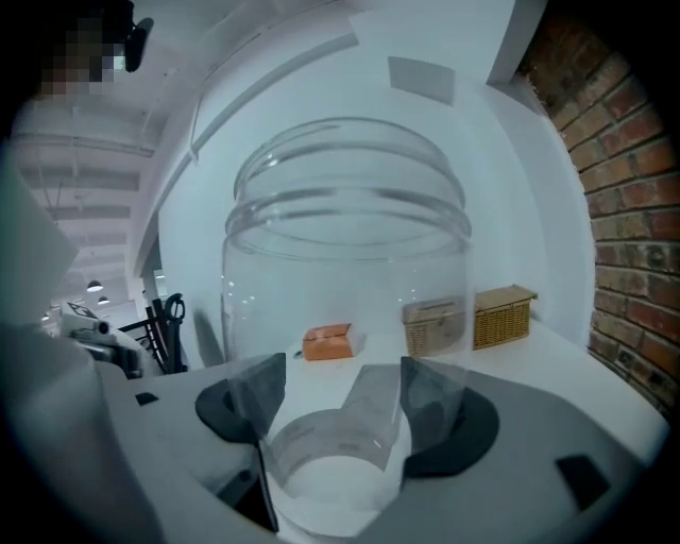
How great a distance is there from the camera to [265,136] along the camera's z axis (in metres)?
0.558

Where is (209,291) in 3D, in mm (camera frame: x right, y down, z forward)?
(-782, 109, 805)

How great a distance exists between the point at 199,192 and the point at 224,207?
0.372 metres

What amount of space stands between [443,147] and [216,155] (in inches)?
45.21

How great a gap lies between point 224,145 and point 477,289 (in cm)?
134.4

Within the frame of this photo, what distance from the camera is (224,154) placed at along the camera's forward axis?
0.657 metres

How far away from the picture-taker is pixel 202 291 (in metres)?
0.842

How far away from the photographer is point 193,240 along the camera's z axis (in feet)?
2.701

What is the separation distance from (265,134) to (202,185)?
1.846 feet

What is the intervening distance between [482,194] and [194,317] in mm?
1710

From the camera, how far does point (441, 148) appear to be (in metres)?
0.367

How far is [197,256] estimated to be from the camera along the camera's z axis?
823 millimetres

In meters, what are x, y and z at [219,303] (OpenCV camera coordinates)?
(-0.689, 0.171, 0.781)

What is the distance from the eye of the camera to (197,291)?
2.860ft

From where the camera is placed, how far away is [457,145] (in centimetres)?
34.6

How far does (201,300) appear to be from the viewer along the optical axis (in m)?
0.862

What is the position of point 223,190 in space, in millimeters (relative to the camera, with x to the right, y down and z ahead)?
(-611, -433, 676)
